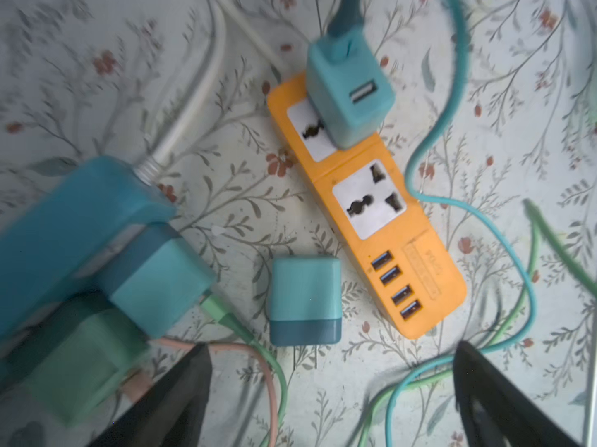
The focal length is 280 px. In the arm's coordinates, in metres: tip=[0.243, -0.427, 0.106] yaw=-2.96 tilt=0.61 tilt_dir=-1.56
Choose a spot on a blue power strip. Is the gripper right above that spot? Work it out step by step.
Blue power strip: at (39, 230)
Spot straight below the gripper: (318, 310)
Error right in the image ≈ -0.122 m
Error up in the image ≈ 0.042 m
Image right, in the arm's axes = (cos(yaw), sin(yaw)) = (cos(-2.96), sin(-2.96)) = (-0.984, -0.181)
Image up, in the arm's axes = (-sin(yaw), cos(yaw)) = (0.181, -0.984)
Move = error right * image right + error up * image up = -0.122 * (-0.984, -0.181) + 0.042 * (0.181, -0.984) = (0.128, -0.019) m
Target = tip + move = (0.243, -0.427) + (0.128, -0.019) = (0.371, -0.446) m
Length of the move = sqrt(0.128^2 + (-0.019)^2) = 0.129 m
Lined up (within 0.02 m)? 0.129 >= 0.02, so no
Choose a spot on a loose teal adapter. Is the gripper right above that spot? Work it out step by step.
Loose teal adapter: at (304, 298)
Spot straight below the gripper: (318, 310)
Error right in the image ≈ -0.008 m
Error up in the image ≈ 0.007 m
Image right, in the arm's axes = (cos(yaw), sin(yaw)) = (cos(-2.96), sin(-2.96)) = (-0.984, -0.181)
Image up, in the arm's axes = (-sin(yaw), cos(yaw)) = (0.181, -0.984)
Move = error right * image right + error up * image up = -0.008 * (-0.984, -0.181) + 0.007 * (0.181, -0.984) = (0.009, -0.005) m
Target = tip + move = (0.243, -0.427) + (0.009, -0.005) = (0.252, -0.432) m
Length of the move = sqrt(0.009^2 + (-0.005)^2) = 0.010 m
Lined up (within 0.02 m)? 0.010 < 0.02, so yes
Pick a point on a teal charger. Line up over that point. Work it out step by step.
Teal charger: at (348, 98)
Spot straight below the gripper: (318, 310)
Error right in the image ≈ 0.009 m
Error up in the image ≈ 0.093 m
Image right, in the arm's axes = (cos(yaw), sin(yaw)) = (cos(-2.96), sin(-2.96)) = (-0.984, -0.181)
Image up, in the arm's axes = (-sin(yaw), cos(yaw)) = (0.181, -0.984)
Move = error right * image right + error up * image up = 0.009 * (-0.984, -0.181) + 0.093 * (0.181, -0.984) = (0.008, -0.093) m
Target = tip + move = (0.243, -0.427) + (0.008, -0.093) = (0.251, -0.520) m
Length of the move = sqrt(0.008^2 + (-0.093)^2) = 0.093 m
Lined up before the move (within 0.02 m)? 0.093 >= 0.02, so no
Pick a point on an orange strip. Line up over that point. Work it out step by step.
Orange strip: at (368, 208)
Spot straight below the gripper: (318, 310)
Error right in the image ≈ 0.028 m
Error up in the image ≈ 0.053 m
Image right, in the arm's axes = (cos(yaw), sin(yaw)) = (cos(-2.96), sin(-2.96)) = (-0.984, -0.181)
Image up, in the arm's axes = (-sin(yaw), cos(yaw)) = (0.181, -0.984)
Move = error right * image right + error up * image up = 0.028 * (-0.984, -0.181) + 0.053 * (0.181, -0.984) = (-0.018, -0.057) m
Target = tip + move = (0.243, -0.427) + (-0.018, -0.057) = (0.225, -0.484) m
Length of the move = sqrt((-0.018)^2 + (-0.057)^2) = 0.060 m
Lined up before the move (within 0.02 m)? 0.060 >= 0.02, so no
